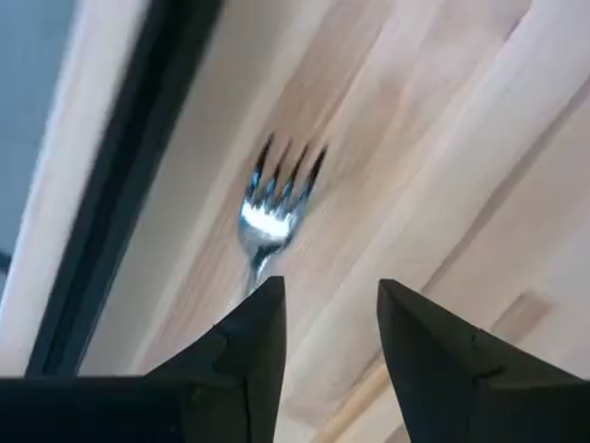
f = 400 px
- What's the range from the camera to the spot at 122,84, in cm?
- ~13.4 centimeters.
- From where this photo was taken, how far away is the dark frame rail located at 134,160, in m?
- ~0.145 meters.
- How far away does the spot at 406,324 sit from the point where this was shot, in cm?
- ~8.4 centimeters.
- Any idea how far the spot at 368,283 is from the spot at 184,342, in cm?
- ~9.8 centimeters.
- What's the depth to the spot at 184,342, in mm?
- ~203 millimeters.
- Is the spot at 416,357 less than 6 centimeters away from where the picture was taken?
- No.
